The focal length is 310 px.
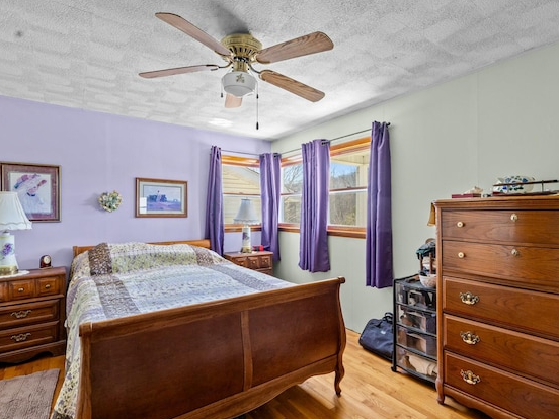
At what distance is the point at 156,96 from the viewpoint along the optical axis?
295 cm

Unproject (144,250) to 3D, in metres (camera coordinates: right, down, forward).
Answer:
(-1.48, 0.45, 3.31)

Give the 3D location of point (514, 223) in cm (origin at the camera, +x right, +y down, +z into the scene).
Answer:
(137, 8, 181)

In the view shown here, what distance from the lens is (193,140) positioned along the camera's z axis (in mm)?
4065

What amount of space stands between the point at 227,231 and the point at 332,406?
9.13ft

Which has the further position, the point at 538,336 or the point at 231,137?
the point at 231,137

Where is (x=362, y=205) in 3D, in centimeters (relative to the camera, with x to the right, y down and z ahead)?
(95, -4, 355)

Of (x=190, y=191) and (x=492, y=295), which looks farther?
(x=190, y=191)

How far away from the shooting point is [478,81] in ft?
8.04

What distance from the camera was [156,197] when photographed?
3796 mm

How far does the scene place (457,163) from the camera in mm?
2588

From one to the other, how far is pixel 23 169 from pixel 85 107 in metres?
0.88

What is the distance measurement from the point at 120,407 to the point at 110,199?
101 inches

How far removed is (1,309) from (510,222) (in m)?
3.93

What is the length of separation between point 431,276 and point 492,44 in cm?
166

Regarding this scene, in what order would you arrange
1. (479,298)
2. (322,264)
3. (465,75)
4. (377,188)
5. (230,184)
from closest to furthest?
(479,298) < (465,75) < (377,188) < (322,264) < (230,184)

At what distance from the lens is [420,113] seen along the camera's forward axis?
2830 millimetres

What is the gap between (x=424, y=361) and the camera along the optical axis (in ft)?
7.75

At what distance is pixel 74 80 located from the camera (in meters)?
2.56

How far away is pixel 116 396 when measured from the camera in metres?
1.42

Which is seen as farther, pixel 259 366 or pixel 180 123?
pixel 180 123

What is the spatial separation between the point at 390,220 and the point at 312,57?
169 centimetres

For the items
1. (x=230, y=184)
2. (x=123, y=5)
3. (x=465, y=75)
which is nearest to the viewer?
(x=123, y=5)
